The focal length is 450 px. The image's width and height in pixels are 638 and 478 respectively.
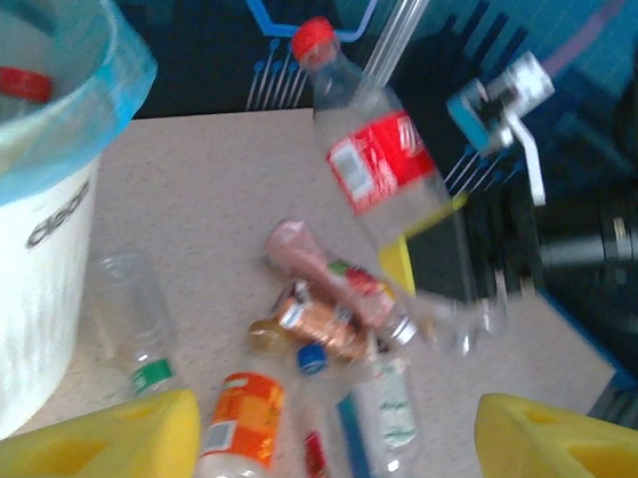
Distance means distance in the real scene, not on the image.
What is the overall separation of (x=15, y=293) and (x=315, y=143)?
63.5cm

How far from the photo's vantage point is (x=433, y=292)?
10.22 inches

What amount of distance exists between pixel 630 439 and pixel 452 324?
0.221m

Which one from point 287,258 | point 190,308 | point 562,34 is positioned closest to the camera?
point 190,308

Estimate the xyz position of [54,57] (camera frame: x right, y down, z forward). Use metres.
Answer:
(-0.175, -0.120, 0.299)

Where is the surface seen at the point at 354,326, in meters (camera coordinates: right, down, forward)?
(0.039, 0.096, 0.480)

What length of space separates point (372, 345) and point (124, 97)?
0.360 meters

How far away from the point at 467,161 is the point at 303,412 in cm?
58.2

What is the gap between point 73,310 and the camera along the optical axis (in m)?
0.337

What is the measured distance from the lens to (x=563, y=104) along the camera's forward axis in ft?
2.255

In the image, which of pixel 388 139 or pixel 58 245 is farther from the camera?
pixel 388 139

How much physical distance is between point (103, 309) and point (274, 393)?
19.4cm

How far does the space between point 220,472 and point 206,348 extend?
13.8 centimetres

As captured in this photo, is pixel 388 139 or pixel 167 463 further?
pixel 388 139

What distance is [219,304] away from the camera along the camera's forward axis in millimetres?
500

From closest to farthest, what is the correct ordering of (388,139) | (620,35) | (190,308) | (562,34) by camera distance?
(388,139)
(190,308)
(620,35)
(562,34)

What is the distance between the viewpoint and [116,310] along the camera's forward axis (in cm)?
43.9

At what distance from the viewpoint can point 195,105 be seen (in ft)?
2.363

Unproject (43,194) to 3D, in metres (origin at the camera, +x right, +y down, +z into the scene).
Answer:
(-0.122, -0.020, 0.199)

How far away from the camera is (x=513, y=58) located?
2.386 feet

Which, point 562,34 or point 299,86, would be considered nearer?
point 562,34

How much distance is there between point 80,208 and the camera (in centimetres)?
24.8

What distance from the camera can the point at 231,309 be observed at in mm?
500
